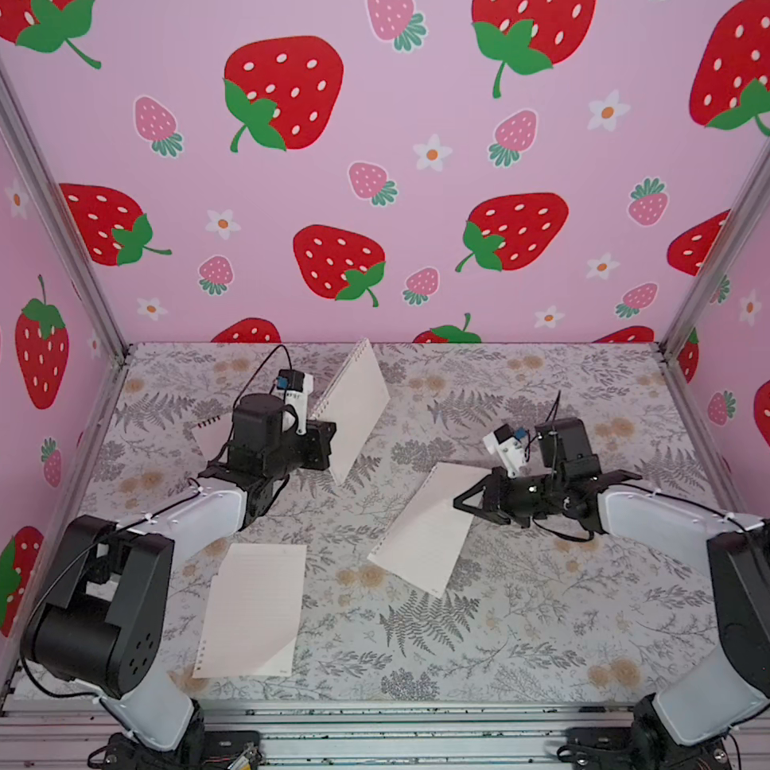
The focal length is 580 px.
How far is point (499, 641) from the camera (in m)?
0.853
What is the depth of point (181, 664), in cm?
83.4
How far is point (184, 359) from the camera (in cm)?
121.7
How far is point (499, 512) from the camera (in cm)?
80.4
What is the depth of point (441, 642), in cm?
85.3
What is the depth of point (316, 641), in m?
0.857
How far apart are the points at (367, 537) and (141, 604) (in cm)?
53.2
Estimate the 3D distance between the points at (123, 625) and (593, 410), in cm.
93.8
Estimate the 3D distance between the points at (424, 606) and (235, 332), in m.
0.695
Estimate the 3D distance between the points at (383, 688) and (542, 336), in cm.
78.4
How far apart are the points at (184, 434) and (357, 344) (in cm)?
38.0
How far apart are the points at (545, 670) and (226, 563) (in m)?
0.506
